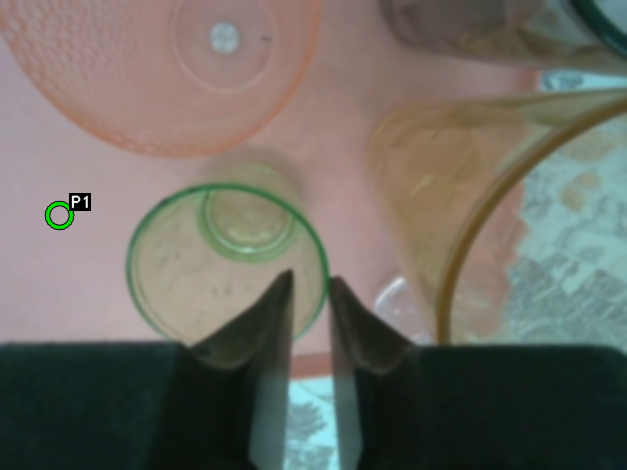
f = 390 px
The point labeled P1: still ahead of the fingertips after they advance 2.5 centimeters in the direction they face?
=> Yes.
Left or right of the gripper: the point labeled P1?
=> Left.
